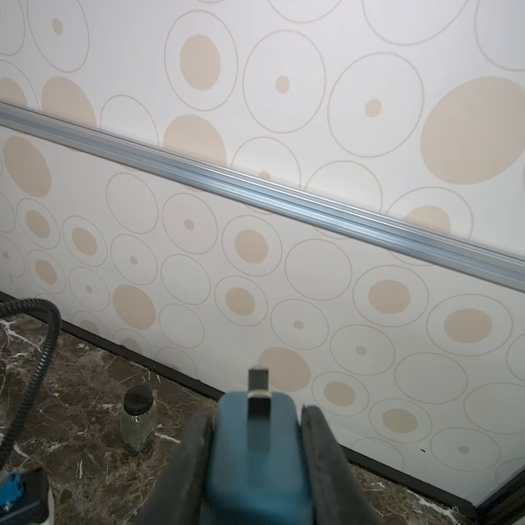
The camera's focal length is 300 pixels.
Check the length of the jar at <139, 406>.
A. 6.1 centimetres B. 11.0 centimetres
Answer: B.
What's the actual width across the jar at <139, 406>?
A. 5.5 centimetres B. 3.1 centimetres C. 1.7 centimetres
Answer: A.
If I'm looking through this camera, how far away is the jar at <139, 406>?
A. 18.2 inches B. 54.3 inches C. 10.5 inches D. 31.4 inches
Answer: A.
